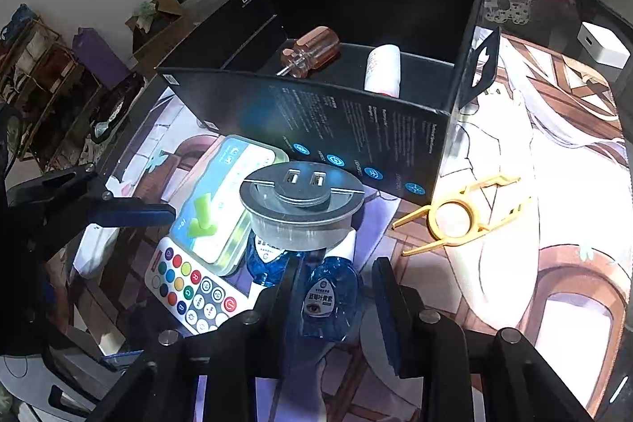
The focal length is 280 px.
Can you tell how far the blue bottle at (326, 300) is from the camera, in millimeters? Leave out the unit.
114
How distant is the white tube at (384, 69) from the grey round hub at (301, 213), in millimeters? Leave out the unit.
104
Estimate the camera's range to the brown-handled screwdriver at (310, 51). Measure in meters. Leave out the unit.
0.176
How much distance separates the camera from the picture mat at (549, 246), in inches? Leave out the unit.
4.4
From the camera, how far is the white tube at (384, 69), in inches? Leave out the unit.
6.1
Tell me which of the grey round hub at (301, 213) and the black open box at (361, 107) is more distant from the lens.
grey round hub
